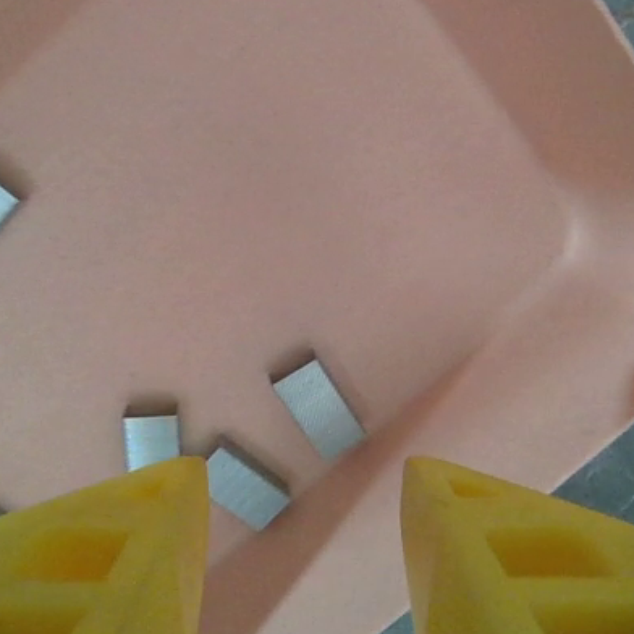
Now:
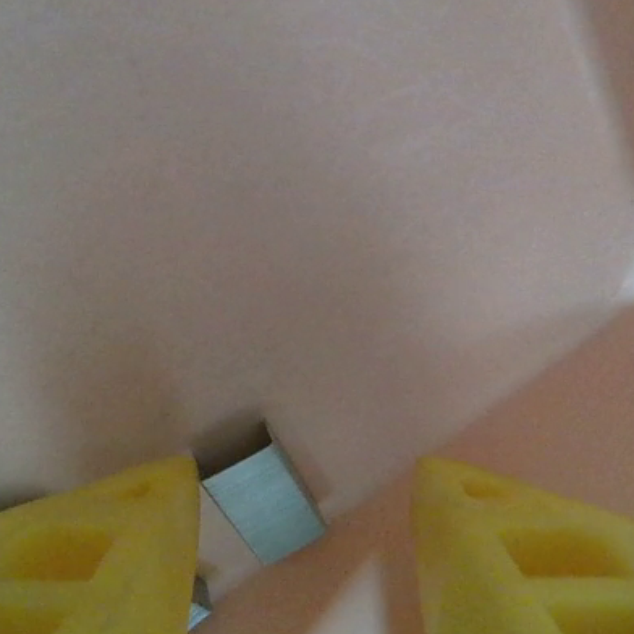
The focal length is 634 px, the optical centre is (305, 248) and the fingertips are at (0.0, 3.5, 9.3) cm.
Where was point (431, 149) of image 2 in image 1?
[398, 158]
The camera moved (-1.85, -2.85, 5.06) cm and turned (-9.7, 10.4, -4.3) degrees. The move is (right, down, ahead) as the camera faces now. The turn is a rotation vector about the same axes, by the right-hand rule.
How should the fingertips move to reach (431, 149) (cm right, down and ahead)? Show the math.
Same point in image 1: (398, 158)
Lens distortion: small
With the camera's turn undone = (398, 158) rotated by (9.7, -10.4, 4.3) degrees = (294, 49)
Parallax in x = 294 − 431 = -137 px
Pixels from centre = 294 − 305 = -11 px
Depth = (focal length × move right − pixels from centre × move ahead) / parallax = (634 × (-1.85) − (-11) × 5.06) / (-137) = (-1172.9 − (-55.66)) / (-137) = -1117.24 / (-137) = 8.2 cm
Right of the camera = (x − centre x) × depth / focal length = (431 − 305) × 8.2 / 634 = 1.6 cm
Down from the camera = (y − centre y) × depth / focal length = (149 − 248) × 8.2 / 634 = -1.3 cm
Offset = (right, down, depth) − fingertips = (1.6, -1.3, 8.2) − (0.0, 3.5, 9.3) = (1.6, -4.8, -1.1) cm
Between the fingers? no
